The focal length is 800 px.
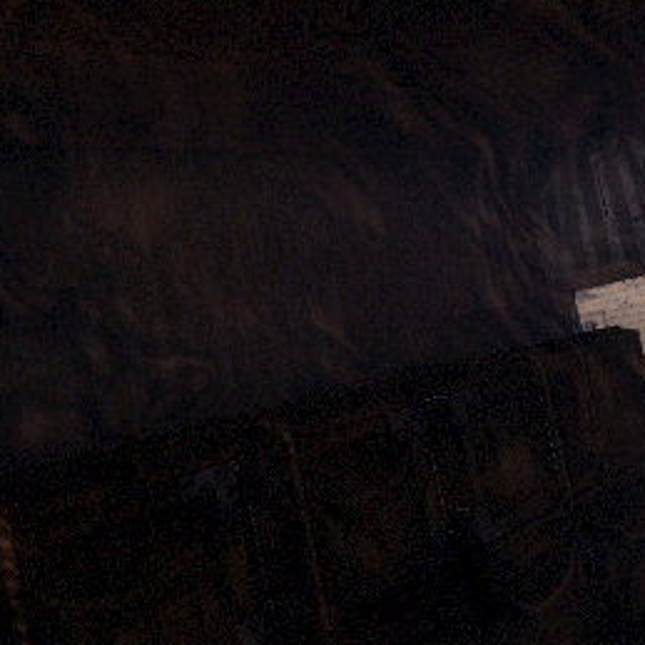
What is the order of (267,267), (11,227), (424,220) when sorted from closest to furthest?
1. (11,227)
2. (267,267)
3. (424,220)

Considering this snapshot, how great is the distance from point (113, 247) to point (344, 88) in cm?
195

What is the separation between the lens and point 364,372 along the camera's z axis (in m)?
6.76

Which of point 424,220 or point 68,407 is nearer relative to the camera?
point 68,407

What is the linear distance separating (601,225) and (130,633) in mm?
6455

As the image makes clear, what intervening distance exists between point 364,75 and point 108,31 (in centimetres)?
191

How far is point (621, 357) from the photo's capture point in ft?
16.9

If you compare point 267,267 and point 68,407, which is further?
point 267,267

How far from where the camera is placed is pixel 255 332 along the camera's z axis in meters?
6.18

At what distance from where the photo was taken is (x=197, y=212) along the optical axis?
6.05m

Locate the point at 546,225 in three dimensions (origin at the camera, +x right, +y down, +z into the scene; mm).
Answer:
(2501, -1085, 8453)

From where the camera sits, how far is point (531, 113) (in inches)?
290

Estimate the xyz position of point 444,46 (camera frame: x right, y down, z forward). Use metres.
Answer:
(0.85, -1.89, 5.23)

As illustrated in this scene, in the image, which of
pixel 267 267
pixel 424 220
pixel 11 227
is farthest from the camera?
pixel 424 220

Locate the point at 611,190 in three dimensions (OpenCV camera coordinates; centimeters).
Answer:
(300, -137, 777)

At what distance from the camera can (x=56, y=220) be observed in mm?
5424

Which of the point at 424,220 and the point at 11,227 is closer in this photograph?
the point at 11,227

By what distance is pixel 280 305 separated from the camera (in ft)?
20.9

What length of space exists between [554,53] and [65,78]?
3385 mm

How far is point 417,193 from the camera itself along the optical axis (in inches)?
295

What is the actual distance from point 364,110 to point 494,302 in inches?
98.5

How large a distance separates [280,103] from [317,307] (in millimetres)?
1656

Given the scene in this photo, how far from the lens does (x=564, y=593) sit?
4464mm
